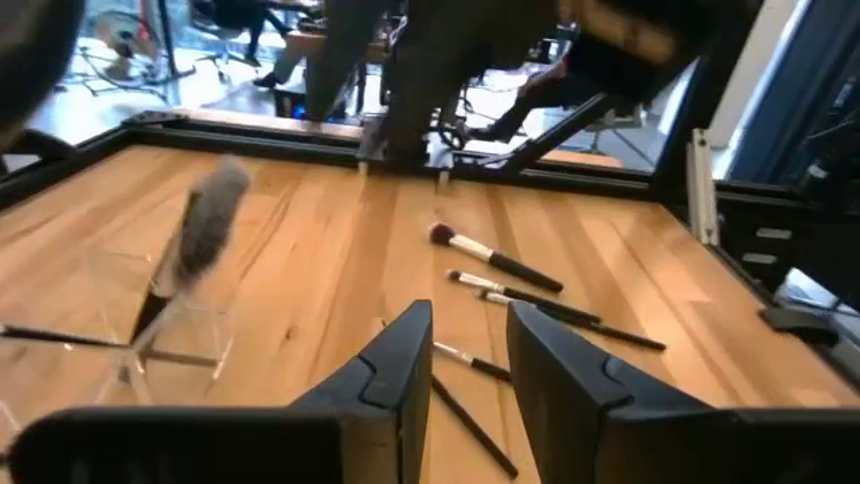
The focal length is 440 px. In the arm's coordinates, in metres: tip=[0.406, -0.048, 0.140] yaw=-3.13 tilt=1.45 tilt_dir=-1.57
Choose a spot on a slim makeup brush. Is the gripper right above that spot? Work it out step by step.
Slim makeup brush: at (464, 277)
Going straight down, the gripper lands: below the picture
Offset right in the picture ≈ 0.026 m
Offset up in the picture ≈ 0.241 m
Picture right, in the arm's axes = (cos(yaw), sin(yaw)) = (cos(-3.13), sin(-3.13)) = (-1.000, -0.012)
Picture up, in the arm's axes = (-sin(yaw), cos(yaw)) = (0.012, -1.000)
Move = offset right · picture right + offset up · picture up = 0.026 · (-1.000, -0.012) + 0.241 · (0.012, -1.000) = (-0.023, -0.241) m
Target = tip + move = (0.406, -0.048) + (-0.023, -0.241) = (0.383, -0.289) m
Distance to move = √((-0.023)² + (-0.241)²) = 0.242 m
Lined up (within 0.02 m)? 0.242 ≥ 0.02, so no
